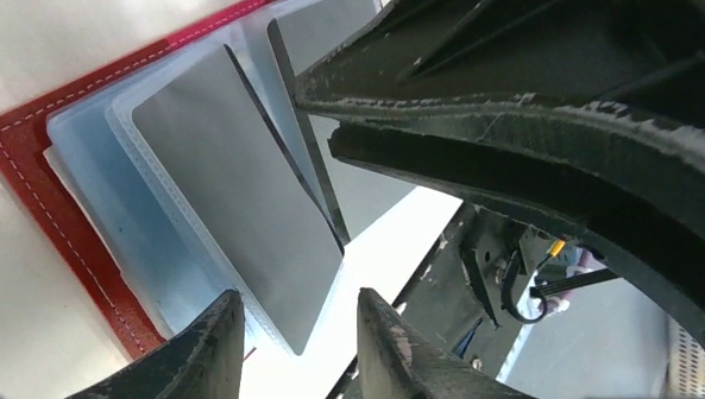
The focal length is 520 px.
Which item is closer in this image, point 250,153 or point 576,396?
point 250,153

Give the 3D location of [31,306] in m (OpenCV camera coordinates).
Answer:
(-0.083, 0.028, 0.123)

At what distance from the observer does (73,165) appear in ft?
0.416

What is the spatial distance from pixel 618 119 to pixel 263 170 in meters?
0.111

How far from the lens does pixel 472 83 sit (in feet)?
0.374

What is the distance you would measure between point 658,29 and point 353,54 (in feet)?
0.228

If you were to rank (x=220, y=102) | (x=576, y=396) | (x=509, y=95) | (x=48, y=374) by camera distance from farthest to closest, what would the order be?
1. (x=576, y=396)
2. (x=220, y=102)
3. (x=48, y=374)
4. (x=509, y=95)

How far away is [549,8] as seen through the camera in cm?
11.4

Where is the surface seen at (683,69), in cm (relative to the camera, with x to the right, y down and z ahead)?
(5.1, -2.0, 8.5)

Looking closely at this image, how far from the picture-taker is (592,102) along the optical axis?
0.290 ft

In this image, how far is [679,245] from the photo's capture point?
0.109 meters

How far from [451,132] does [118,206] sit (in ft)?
0.293

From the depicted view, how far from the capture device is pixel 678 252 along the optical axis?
108mm

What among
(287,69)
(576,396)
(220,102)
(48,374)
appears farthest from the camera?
(576,396)

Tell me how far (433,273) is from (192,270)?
147 millimetres

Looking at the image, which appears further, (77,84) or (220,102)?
(220,102)

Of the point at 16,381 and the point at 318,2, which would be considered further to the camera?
the point at 318,2

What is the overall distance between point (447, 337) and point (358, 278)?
8.6cm

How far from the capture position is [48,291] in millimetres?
126

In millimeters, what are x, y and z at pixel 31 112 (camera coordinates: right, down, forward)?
(-80, -22, 122)

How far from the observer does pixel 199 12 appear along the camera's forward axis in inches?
6.21

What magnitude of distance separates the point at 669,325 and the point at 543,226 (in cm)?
70.3

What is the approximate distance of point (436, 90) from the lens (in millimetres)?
118
